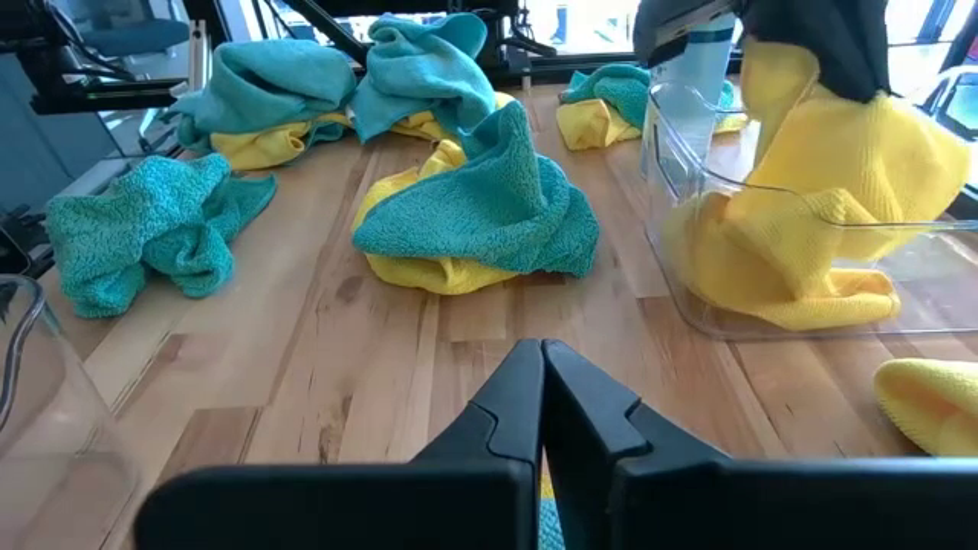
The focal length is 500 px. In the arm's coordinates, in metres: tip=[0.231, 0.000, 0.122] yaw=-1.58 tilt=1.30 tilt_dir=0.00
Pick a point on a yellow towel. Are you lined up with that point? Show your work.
Yellow towel: pixel (925, 387)
Going straight down, the gripper lands: below the image
Offset right in the image ≈ 0.184 m
Offset up in the image ≈ 0.080 m
Image right, in the arm's axes = (cos(yaw), sin(yaw)) = (cos(-1.58), sin(-1.58)) = (-0.009, -1.000)
Image up, in the arm's axes = (-sin(yaw), cos(yaw)) = (1.000, -0.009)
Move = offset right · image right + offset up · image up = 0.184 · (-0.009, -1.000) + 0.080 · (1.000, -0.009) = (0.078, -0.185) m
Target = tip + move = (0.231, 0.000) + (0.078, -0.185) = (0.309, -0.185) m
Length of the move = √(0.078² + (-0.185)²) = 0.201 m
Lined up (within 0.02 m)? 0.201 ≥ 0.02, so no
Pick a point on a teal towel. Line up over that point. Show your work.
Teal towel: pixel (161, 223)
Going straight down, the gripper lands: below the image
Offset right in the image ≈ -0.249 m
Offset up in the image ≈ 0.217 m
Image right, in the arm's axes = (cos(yaw), sin(yaw)) = (cos(-1.58), sin(-1.58)) = (-0.009, -1.000)
Image up, in the arm's axes = (-sin(yaw), cos(yaw)) = (1.000, -0.009)
Move = offset right · image right + offset up · image up = -0.249 · (-0.009, -1.000) + 0.217 · (1.000, -0.009) = (0.219, 0.247) m
Target = tip + move = (0.231, 0.000) + (0.219, 0.247) = (0.450, 0.247) m
Length of the move = √(0.219² + 0.247²) = 0.330 m
Lined up before the move (within 0.02 m)? 0.330 ≥ 0.02, so no
